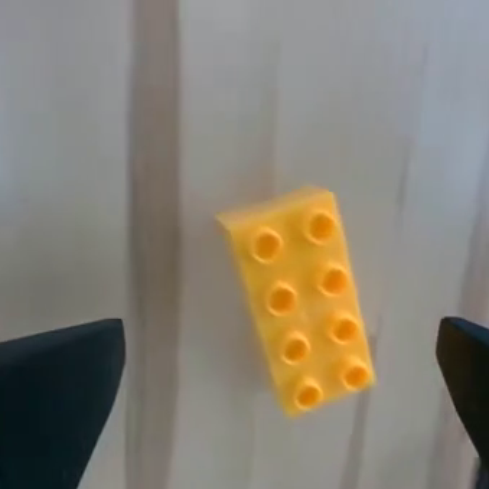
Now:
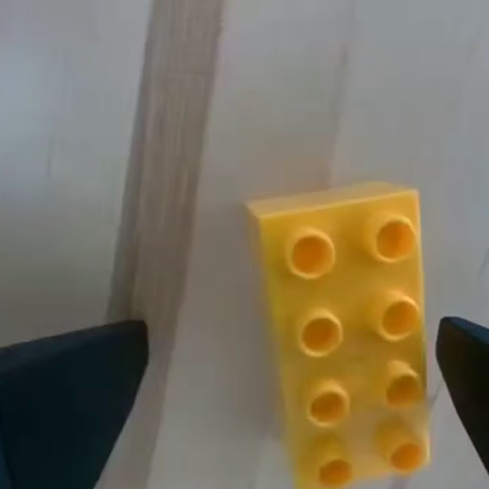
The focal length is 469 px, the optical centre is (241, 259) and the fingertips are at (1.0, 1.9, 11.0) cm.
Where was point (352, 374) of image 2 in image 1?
[308, 324]
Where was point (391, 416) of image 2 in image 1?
[340, 349]
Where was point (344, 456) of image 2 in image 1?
[312, 383]
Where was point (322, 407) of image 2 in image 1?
[292, 351]
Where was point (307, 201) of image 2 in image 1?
[259, 209]
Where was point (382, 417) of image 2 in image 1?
[334, 351]
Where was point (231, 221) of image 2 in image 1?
[207, 226]
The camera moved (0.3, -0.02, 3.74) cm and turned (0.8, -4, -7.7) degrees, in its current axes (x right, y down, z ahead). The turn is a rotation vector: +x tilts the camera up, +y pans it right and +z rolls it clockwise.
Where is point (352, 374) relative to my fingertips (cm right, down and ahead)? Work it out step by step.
Match in image 1: (308, 324)
Lens distortion: small
With the camera's turn undone = (308, 324) rotated by (-0.8, 4, 7.7) degrees = (332, 342)
Disparity in y = 342 - 374 = -32 px
Pixels from centre = 342 - 259 = 83 px
Depth = (focal length · move down - pixels from centre · move ahead) / disparity = (469 · (-0.02) - 83 · 3.74) / (-32) = (-9.38 - 310.42) / (-32) = -319.8 / (-32) = 10.0 cm
Right of the camera = (x - centre x) · depth / focal length = (352 - 241) · 10.0 / 469 = 2.4 cm
Down from the camera = (y - centre y) · depth / focal length = (374 - 259) · 10.0 / 469 = 2.5 cm
From the fingertips = (right, down, depth) - fingertips = (2.4, 2.5, 10.0) - (1.0, 1.9, 11.0) = (1.4, 0.6, -1.0) cm
If I closed now, would that point be between the fingertips? yes
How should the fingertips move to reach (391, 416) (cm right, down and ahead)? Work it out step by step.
Match in image 1: (340, 349)
Lens distortion: small
With the camera's turn undone = (340, 349) rotated by (-0.8, 4, 7.7) degrees = (361, 372)
Disparity in y = 372 - 416 = -44 px
Pixels from centre = 372 - 259 = 113 px
Depth = (focal length · move down - pixels from centre · move ahead) / disparity = (469 · (-0.02) - 113 · 3.74) / (-44) = (-9.38 - 422.62) / (-44) = -432 / (-44) = 9.8 cm
Right of the camera = (x - centre x) · depth / focal length = (391 - 241) · 9.8 / 469 = 3.1 cm
Down from the camera = (y - centre y) · depth / focal length = (416 - 259) · 9.8 / 469 = 3.3 cm
From the fingertips = (right, down, depth) - fingertips = (3.1, 3.3, 9.8) - (1.0, 1.9, 11.0) = (2.1, 1.4, -1.2) cm
If I closed now, would that point be between the fingertips? maybe
